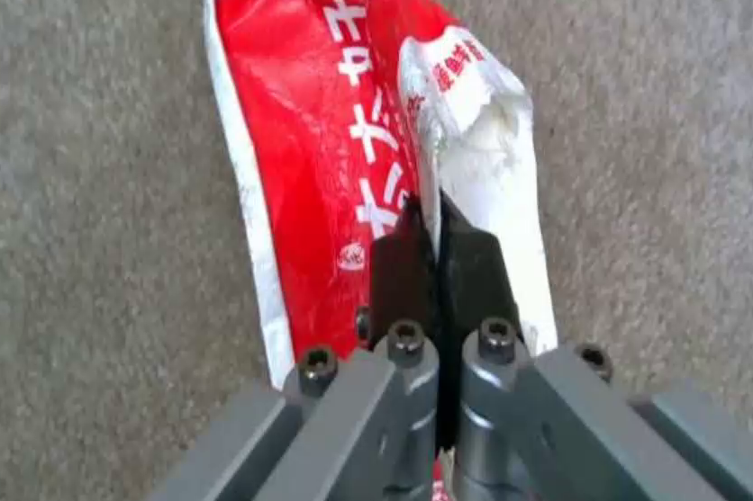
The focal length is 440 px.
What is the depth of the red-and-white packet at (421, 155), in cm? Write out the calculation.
Actual size ≈ 10.3 cm
Edges: (237, 180), (532, 141)
Size in the image = √((532 − 237)² + (180 − 141)²) = 298 px
Depth = focal length × actual size ÷ size in the image = 440 × 10.3 ÷ 298 = 15.2 cm
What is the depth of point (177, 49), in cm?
15.2
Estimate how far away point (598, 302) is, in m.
0.174
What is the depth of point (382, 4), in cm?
14.6
